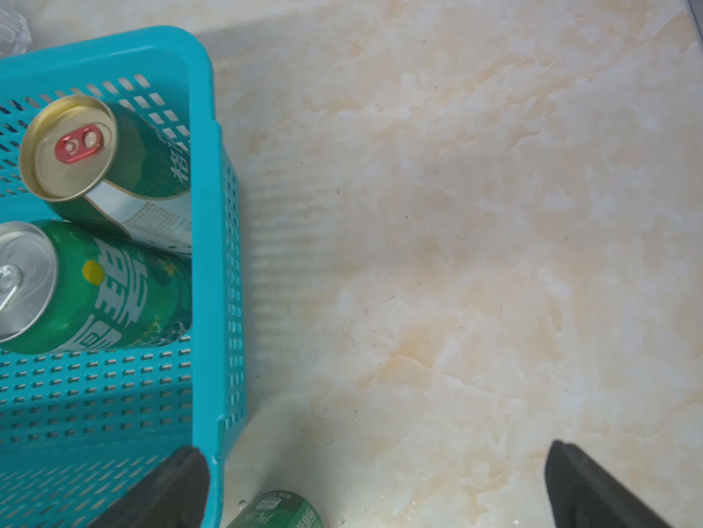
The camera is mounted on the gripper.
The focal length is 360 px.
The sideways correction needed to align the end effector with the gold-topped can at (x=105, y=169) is 133 millimeters to the left.
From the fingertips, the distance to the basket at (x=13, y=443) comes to 339 millimeters.
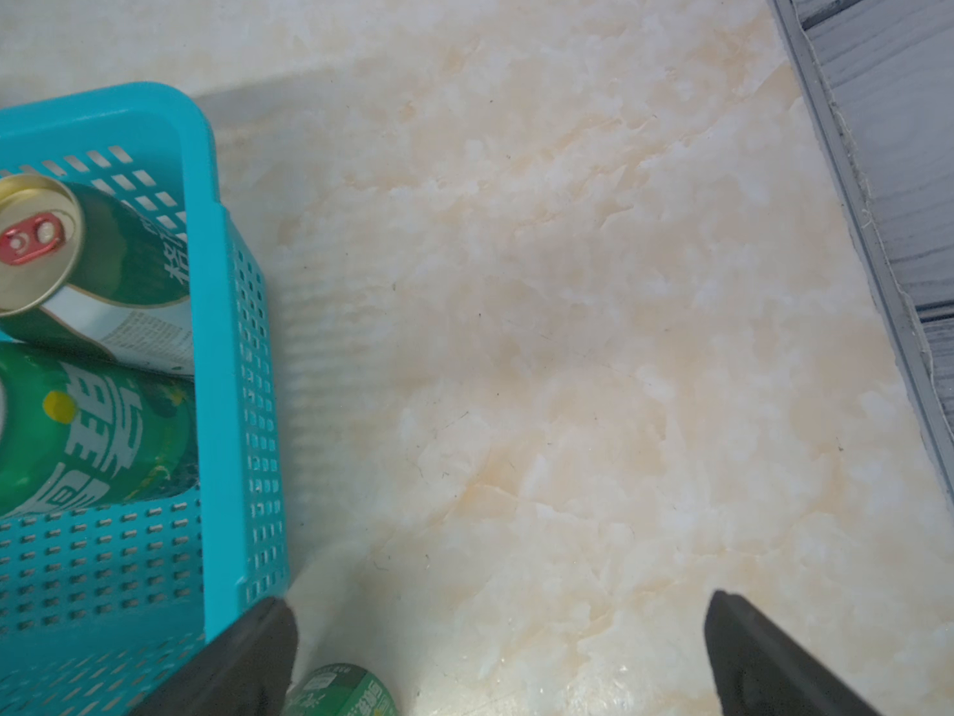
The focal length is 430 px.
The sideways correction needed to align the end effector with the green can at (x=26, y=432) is 170 millimeters to the left.
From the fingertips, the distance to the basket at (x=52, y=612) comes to 310 millimeters.
